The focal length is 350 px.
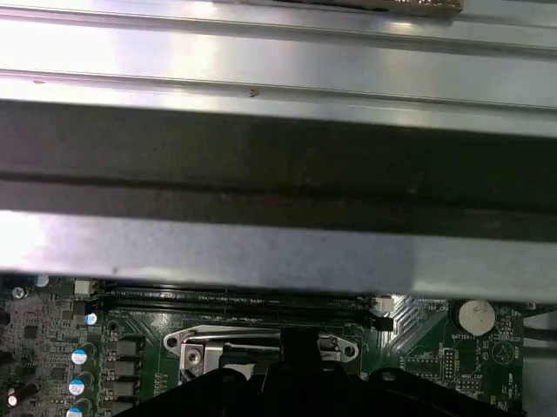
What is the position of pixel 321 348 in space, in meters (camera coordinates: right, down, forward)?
(0.024, 0.072, 0.181)

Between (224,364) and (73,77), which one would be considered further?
(73,77)

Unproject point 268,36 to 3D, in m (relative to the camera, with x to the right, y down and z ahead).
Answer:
(-0.005, -0.112, 0.218)

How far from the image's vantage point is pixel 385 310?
0.170 metres

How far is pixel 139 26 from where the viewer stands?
0.706 ft

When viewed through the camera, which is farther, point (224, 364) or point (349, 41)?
point (349, 41)

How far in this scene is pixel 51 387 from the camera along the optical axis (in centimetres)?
17.8

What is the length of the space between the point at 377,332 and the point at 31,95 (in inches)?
9.77

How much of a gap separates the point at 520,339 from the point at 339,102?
17.1 cm

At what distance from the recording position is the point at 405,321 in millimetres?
186

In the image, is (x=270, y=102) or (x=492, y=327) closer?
(x=492, y=327)

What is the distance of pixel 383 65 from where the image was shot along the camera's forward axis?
0.219 metres

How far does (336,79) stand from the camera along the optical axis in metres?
0.218

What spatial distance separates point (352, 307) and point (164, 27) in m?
0.203

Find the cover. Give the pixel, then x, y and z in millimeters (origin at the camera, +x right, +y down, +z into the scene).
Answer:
[238,355], at (-19, 74, 177)

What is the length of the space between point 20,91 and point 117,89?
5.9 cm

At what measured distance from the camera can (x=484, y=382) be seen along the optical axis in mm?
185

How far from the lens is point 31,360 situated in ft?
0.586
